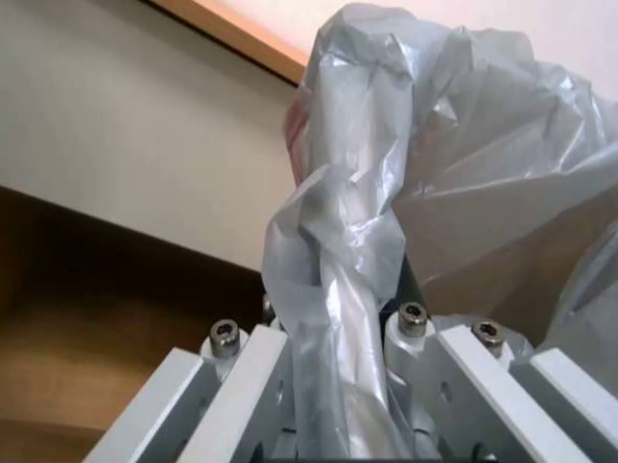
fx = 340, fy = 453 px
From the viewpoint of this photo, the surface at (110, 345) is 18.3 inches away.
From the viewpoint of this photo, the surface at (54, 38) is 9.3 inches away.
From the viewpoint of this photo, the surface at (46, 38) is 9.3 inches away.
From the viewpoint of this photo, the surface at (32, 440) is 14.7 inches away.
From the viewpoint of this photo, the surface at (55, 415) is 14.8 inches away.
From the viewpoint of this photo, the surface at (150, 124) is 10.7 inches away.
